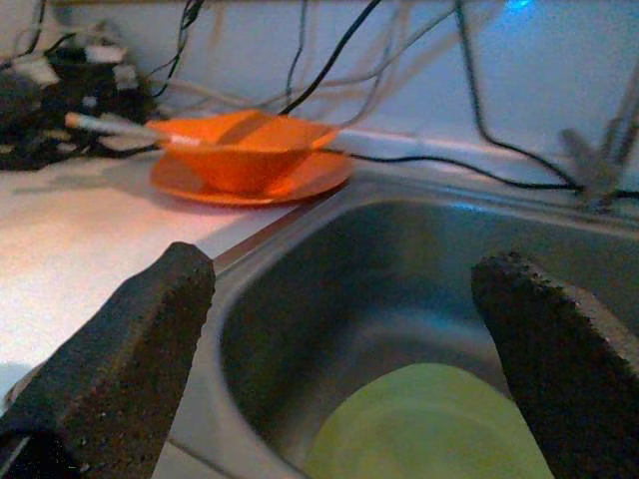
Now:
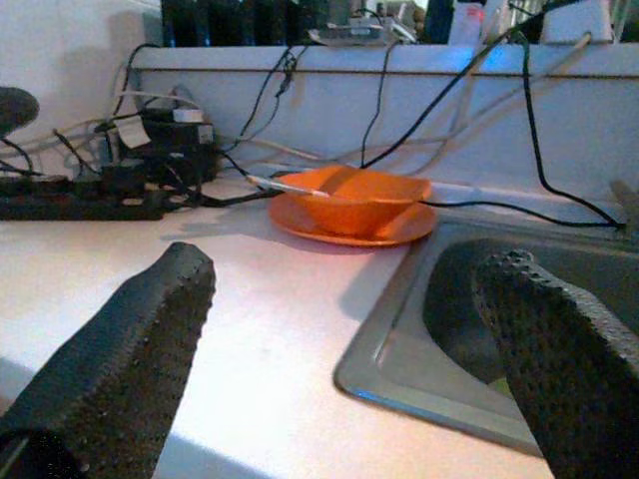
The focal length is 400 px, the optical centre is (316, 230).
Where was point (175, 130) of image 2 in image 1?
[82, 71]
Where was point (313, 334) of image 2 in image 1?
[66, 314]
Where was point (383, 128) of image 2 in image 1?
[311, 66]
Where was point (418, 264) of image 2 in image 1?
[290, 229]
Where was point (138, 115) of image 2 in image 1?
[45, 53]
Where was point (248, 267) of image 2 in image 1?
[75, 227]
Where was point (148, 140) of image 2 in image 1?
[54, 81]
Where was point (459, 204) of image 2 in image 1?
[400, 159]
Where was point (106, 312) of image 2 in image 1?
on the gripper
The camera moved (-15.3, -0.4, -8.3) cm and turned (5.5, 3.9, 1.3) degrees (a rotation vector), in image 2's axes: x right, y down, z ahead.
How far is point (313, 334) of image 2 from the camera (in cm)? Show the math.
In image 1: (66, 314)
Lens distortion: small
With the camera's turn undone = (66, 314) rotated by (-5.5, -3.9, -1.3) degrees = (21, 367)
Shift in x = 21 - 313 = -292 px
Pixels from centre = 21 - 316 = -295 px
Depth = (focal length · move right - pixels from centre · move ahead) / shift = (400 · (-15.3) - (-295) · (-8.3)) / (-292) = (-6120 - 2448.5) / (-292) = -8568.5 / (-292) = 29.3 cm
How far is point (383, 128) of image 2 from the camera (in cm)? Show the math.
In image 1: (311, 66)
Lens distortion: small
With the camera's turn undone = (311, 66) rotated by (-5.5, -3.9, -1.3) degrees = (281, 109)
Shift in x = 281 - 383 = -102 px
Pixels from centre = 281 - 316 = -35 px
Depth = (focal length · move right - pixels from centre · move ahead) / shift = (400 · (-15.3) - (-35) · (-8.3)) / (-102) = (-6120 - 290.5) / (-102) = -6410.5 / (-102) = 62.8 cm
